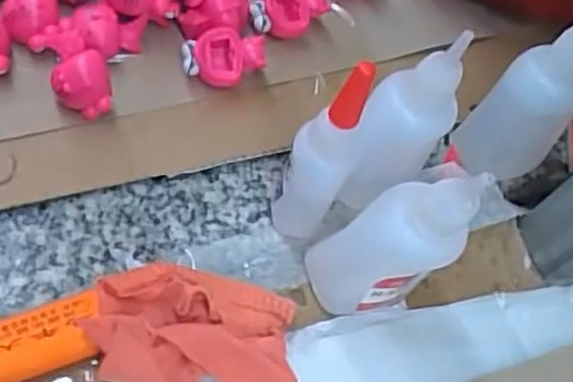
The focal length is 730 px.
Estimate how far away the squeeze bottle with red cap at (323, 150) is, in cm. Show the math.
Opposite edges: (359, 63), (302, 240)
True size ≈ 6.7 cm
Size in pixels = √((359 − 302)² + (240 − 63)²) = 186 px
Distance from the camera = focal length × true size / size in pixels = 730 × 6.7 / 186 = 26.3 cm
